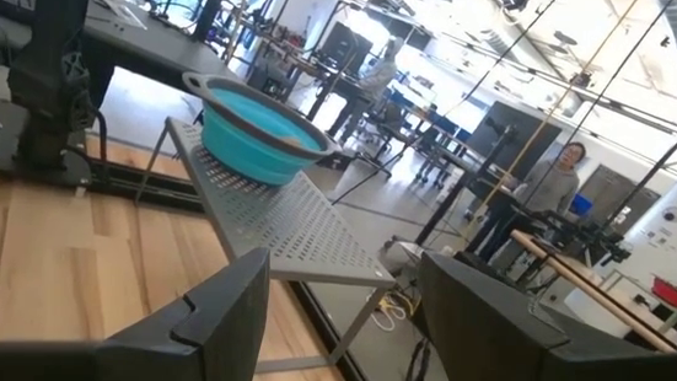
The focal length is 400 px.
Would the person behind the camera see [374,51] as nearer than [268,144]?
No

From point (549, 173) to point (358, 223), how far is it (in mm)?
1616

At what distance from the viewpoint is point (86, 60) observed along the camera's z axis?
31.36 inches

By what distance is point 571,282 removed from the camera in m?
2.360

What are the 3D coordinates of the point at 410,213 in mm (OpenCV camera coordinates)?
(869, 277, 4890)

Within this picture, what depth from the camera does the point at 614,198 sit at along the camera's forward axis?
13.703ft

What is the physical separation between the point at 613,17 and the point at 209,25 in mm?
4488

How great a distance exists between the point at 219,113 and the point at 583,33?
4.977 m

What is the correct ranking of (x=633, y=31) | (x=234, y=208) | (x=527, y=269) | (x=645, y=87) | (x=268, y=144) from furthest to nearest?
(x=645, y=87)
(x=633, y=31)
(x=527, y=269)
(x=268, y=144)
(x=234, y=208)

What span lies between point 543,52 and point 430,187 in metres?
1.954

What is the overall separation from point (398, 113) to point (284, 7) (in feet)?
5.823

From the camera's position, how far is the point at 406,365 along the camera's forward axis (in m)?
2.173

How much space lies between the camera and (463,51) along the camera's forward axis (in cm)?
474.1

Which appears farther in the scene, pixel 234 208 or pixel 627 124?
pixel 627 124

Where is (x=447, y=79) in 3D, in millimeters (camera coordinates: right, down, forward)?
(1277, -1308, 4770)

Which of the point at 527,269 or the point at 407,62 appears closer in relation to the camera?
the point at 527,269

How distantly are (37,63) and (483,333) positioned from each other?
563 mm

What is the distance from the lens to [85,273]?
1.431ft

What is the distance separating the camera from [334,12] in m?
4.289

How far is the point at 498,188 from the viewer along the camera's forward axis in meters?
2.840

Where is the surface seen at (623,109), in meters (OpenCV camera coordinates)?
(2.984, -0.844, 4.329)

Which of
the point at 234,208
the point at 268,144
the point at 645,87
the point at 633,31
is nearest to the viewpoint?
the point at 234,208

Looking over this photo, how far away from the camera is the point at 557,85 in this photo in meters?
4.606
